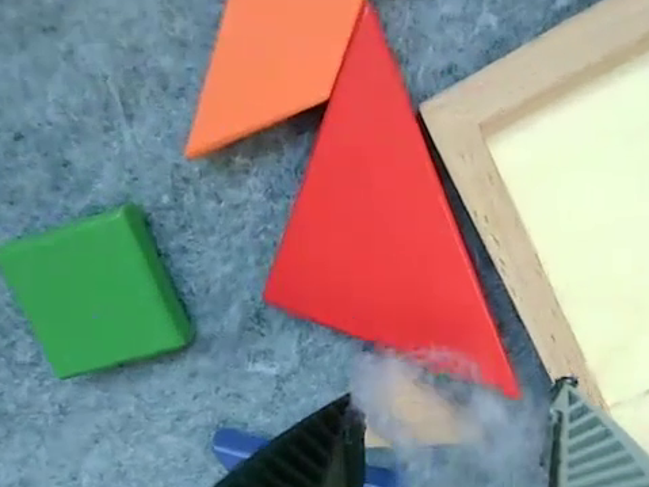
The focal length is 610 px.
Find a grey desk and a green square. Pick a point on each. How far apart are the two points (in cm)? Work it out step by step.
Grey desk: pixel (71, 482), depth ~ 17.6 cm
Green square: pixel (91, 285), depth ~ 14.3 cm
Offset in the image plane ~ 5.9 cm
Depth offset = 17.6 - 14.3 = 3.3 cm
Distance = sqrt(offset in the image plane**2 + depth offset**2) = sqrt(5.9**2 + 3.3**2) = 6.8 cm
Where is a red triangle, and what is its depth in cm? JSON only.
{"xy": [382, 224], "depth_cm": 13.6}
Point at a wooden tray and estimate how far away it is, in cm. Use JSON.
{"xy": [497, 224], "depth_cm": 13.5}
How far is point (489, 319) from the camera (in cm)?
14.4
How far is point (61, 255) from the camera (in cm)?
14.1
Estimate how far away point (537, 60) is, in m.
0.123
